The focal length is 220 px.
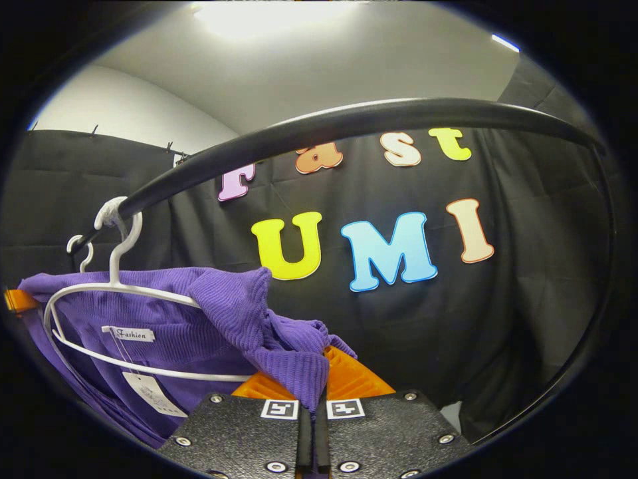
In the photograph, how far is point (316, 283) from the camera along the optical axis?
85.4 cm

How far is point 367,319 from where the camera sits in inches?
30.16

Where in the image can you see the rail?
(318, 130)

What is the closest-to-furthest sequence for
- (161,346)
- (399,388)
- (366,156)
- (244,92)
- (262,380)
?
(262,380) < (161,346) < (399,388) < (366,156) < (244,92)

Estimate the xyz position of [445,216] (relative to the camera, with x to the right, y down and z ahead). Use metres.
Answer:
(0.543, -0.114, 0.793)

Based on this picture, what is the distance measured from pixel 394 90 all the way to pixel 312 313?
3.166 m

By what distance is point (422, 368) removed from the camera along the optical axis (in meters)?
0.662

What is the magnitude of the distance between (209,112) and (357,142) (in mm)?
2393

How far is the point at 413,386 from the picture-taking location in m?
0.641

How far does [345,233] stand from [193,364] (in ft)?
2.593

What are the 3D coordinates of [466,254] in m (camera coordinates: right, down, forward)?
(0.624, 0.066, 0.738)

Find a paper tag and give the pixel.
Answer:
[147, 392]

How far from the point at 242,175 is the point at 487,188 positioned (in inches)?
49.26

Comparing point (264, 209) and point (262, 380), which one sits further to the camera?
point (264, 209)

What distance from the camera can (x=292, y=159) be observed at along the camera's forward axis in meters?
1.012

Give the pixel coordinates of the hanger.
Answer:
[115,288]

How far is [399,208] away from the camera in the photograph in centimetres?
84.8

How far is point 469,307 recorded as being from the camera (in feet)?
2.272

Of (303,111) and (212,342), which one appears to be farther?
(303,111)

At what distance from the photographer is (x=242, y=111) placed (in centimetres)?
228.3
